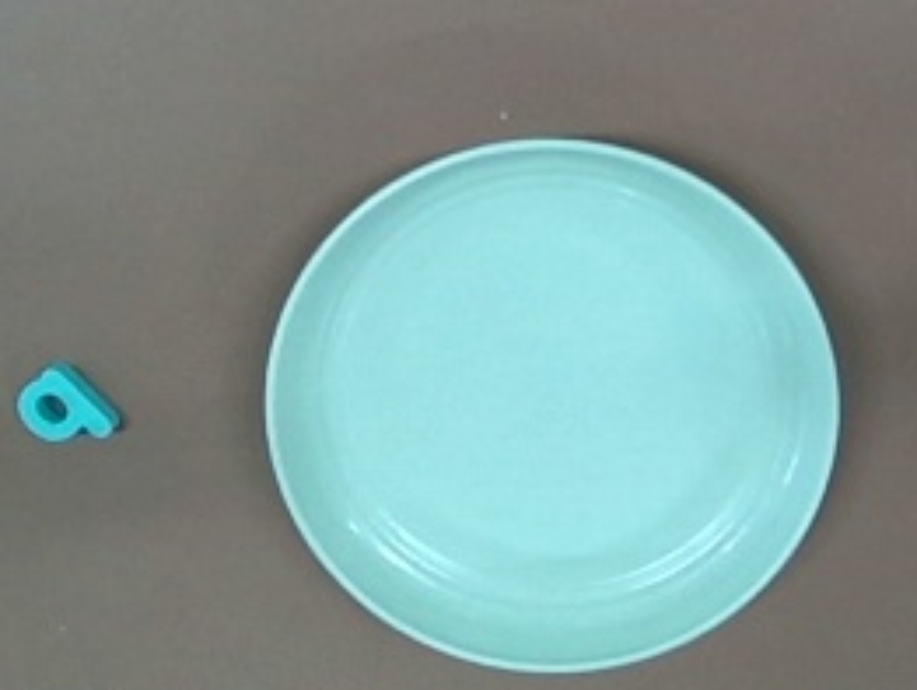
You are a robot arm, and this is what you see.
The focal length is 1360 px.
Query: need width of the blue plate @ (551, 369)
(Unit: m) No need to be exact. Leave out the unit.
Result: 0.20
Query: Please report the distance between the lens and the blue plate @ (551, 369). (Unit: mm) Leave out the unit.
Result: 487
